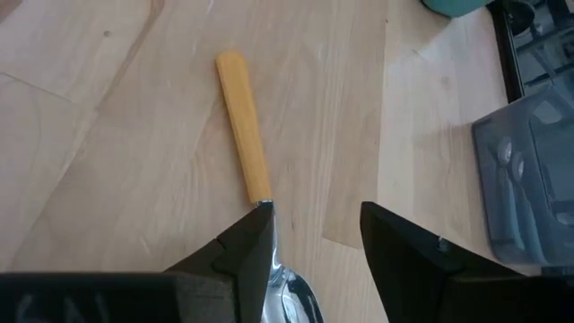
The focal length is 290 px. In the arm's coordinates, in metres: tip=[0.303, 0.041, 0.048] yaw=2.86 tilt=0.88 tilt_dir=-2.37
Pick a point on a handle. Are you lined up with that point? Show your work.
Handle: at (231, 66)
Spot straight below the gripper: (249, 232)
Error right in the image ≈ -0.021 m
Error up in the image ≈ 0.095 m
Image right, in the arm's axes = (cos(yaw), sin(yaw)) = (cos(2.86), sin(2.86)) = (-0.961, 0.278)
Image up, in the arm's axes = (-sin(yaw), cos(yaw)) = (-0.278, -0.961)
Move = error right × image right + error up × image up = -0.021 × (-0.961, 0.278) + 0.095 × (-0.278, -0.961) = (-0.006, -0.097) m
New position = tip + move = (0.303, 0.041) + (-0.006, -0.097) = (0.297, -0.056) m
Length of the move = √((-0.006)² + (-0.097)²) = 0.097 m
Lined up (within 0.02 m)? 0.097 ≥ 0.02, so no
